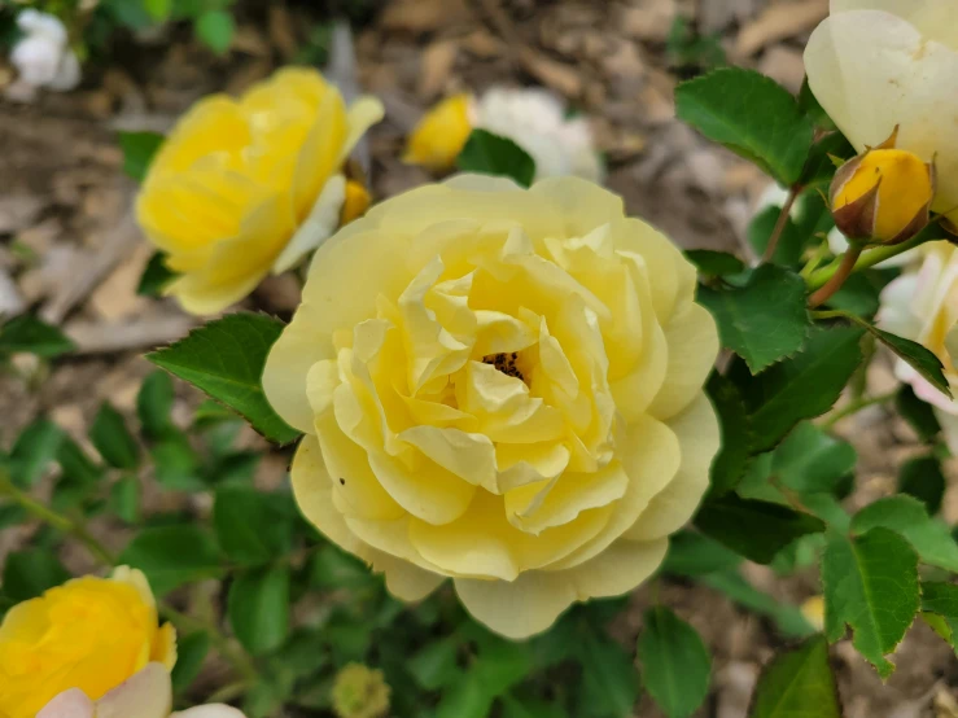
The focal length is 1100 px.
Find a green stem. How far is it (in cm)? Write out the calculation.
Position in the image: (862, 261)
Edges: (808, 281), (926, 237)
Size in the image = sqrt((926 - 808)^2 + (281 - 237)^2) = 126 px
Physical size: about 2.3 cm
Depth = focal length * physical size / size in the image = 1100 * 2.3 / 126 = 20.1 cm
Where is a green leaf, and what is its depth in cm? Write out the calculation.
Position in the image: (231, 367)
Edges: (193, 331), (298, 434)
Size in the image = sqrt((298 - 193)^2 + (434 - 331)^2) = 147 px
Physical size: about 2.7 cm
Depth = focal length * physical size / size in the image = 1100 * 2.7 / 147 = 20.2 cm
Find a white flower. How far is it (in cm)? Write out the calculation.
Position in the image: (539, 131)
Edges: (482, 95), (602, 170)
Size in the image = sqrt((602 - 482)^2 + (170 - 95)^2) = 142 px
Physical size: about 4.7 cm
Depth = focal length * physical size / size in the image = 1100 * 4.7 / 142 = 36.4 cm
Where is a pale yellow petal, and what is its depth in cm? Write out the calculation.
Position in the image: (686, 476)
Edges: (654, 539), (711, 405)
Size in the image = sqrt((711 - 654)^2 + (539 - 405)^2) = 146 px
Physical size: about 2.6 cm
Depth = focal length * physical size / size in the image = 1100 * 2.6 / 146 = 19.6 cm
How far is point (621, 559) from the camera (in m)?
0.20
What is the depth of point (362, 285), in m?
0.19
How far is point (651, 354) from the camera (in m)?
0.19
